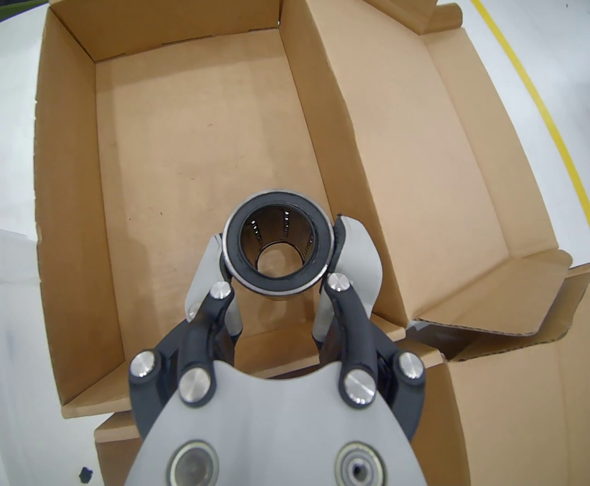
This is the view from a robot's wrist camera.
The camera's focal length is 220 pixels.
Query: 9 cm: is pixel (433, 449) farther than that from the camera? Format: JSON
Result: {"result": true}
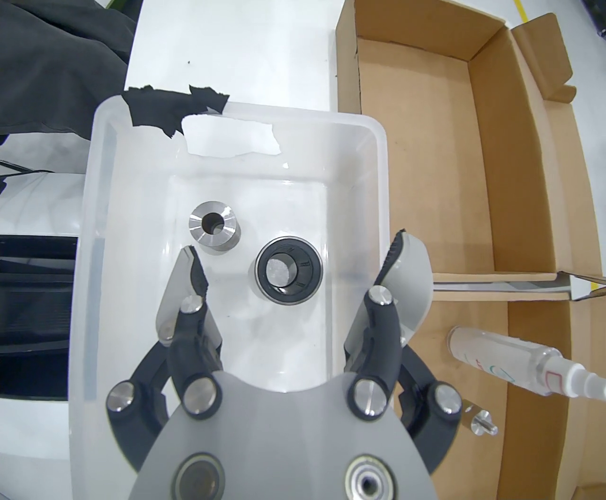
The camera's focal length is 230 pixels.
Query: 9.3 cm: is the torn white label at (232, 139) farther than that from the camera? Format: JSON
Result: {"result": true}
